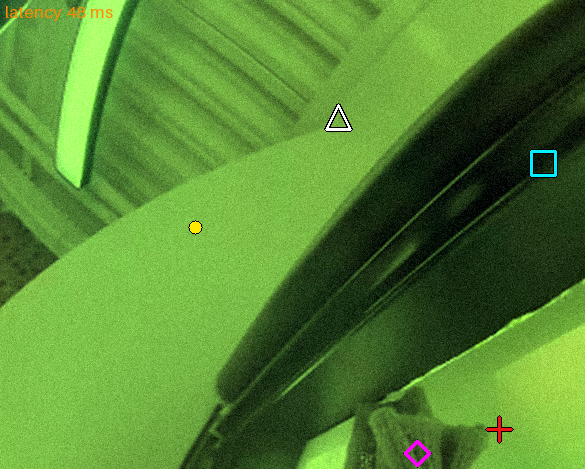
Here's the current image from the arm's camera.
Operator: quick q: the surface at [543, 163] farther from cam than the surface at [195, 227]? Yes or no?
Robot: No
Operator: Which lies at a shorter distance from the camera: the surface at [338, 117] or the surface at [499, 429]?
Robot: The surface at [499, 429]
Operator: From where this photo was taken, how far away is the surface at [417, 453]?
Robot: Approx. 84mm
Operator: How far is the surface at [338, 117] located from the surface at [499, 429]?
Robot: Approx. 1181mm
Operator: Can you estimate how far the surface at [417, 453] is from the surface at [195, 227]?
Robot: Approx. 528mm
